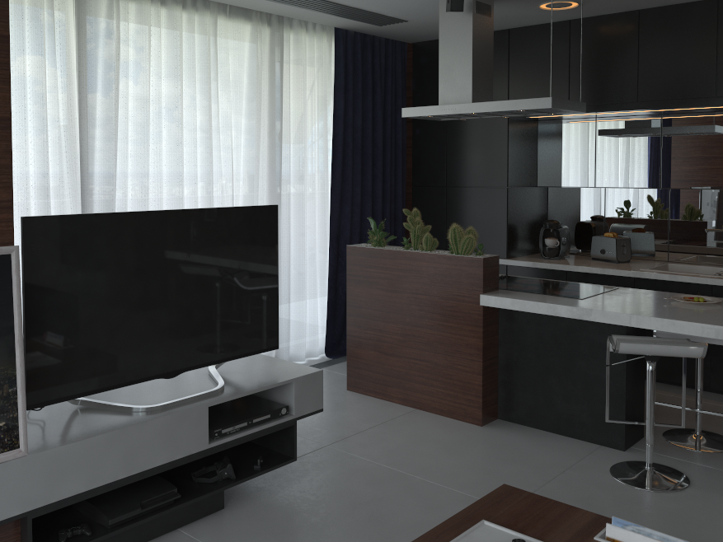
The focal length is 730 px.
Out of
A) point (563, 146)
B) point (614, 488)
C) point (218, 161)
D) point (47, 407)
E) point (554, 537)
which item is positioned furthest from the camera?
point (563, 146)

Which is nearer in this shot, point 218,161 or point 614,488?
point 614,488

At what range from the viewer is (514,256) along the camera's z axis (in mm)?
5827

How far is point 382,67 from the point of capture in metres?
5.90

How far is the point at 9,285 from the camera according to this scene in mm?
2396

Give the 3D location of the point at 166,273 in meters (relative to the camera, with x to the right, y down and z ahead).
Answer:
(-0.81, 0.01, 3.05)

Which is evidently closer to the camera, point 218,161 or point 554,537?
point 554,537

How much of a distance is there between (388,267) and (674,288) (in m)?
1.96

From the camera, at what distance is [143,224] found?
2.94m

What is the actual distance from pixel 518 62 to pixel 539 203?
123 cm

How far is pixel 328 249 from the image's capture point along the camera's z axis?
5.66 metres

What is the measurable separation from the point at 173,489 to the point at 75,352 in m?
0.68

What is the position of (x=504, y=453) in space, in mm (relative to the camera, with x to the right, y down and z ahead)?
(731, 931, 3861)

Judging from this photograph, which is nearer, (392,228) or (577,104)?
(577,104)

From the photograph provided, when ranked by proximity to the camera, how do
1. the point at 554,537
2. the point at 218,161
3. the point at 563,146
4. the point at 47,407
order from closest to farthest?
the point at 554,537
the point at 47,407
the point at 218,161
the point at 563,146

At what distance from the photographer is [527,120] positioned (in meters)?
5.82

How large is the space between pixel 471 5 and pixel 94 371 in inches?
119

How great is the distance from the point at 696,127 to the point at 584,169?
88cm

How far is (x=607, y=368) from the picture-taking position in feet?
12.3

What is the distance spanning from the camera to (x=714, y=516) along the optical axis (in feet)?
10.5

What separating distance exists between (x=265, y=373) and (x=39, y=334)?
1.11 metres

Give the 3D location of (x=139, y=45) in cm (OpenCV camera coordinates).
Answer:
(-134, -136, 428)

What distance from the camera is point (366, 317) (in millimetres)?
4737
